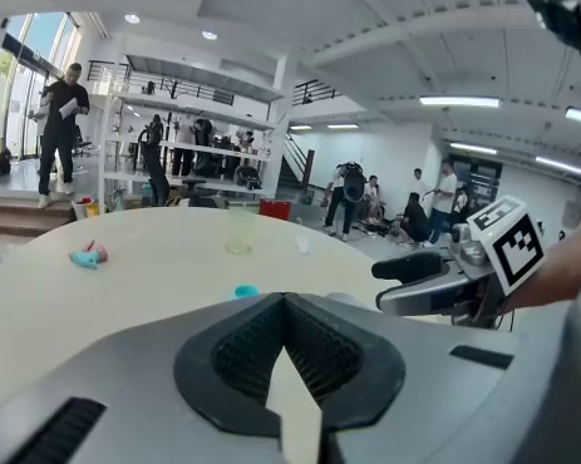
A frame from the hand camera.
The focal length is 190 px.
1. Order the surface at (402, 88) and the surface at (182, 62) by distance to the camera: which is closest?
Pretty sure it's the surface at (182, 62).
2. Which has the lower depth value, the surface at (346, 122) or the surface at (434, 144)?
The surface at (434, 144).
3. Need to know if the surface at (428, 157) is further from the camera than the surface at (380, 169).
no
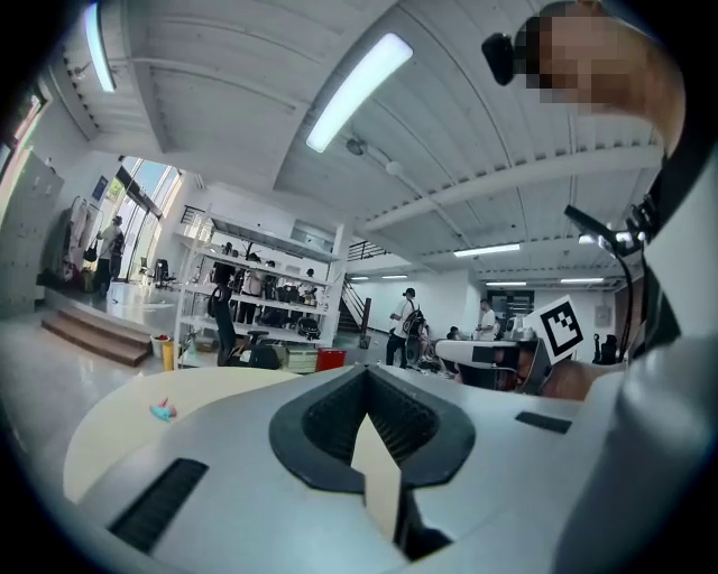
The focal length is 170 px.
4. Order the surface at (295, 200) and the surface at (376, 156) by distance to the camera: which is closest?
Pretty sure it's the surface at (376, 156).
5. Which has the lower depth value, the surface at (425, 220) or the surface at (432, 182)?
The surface at (432, 182).
6. Need to know if the surface at (346, 228) is further from the camera than the surface at (244, 376).
yes
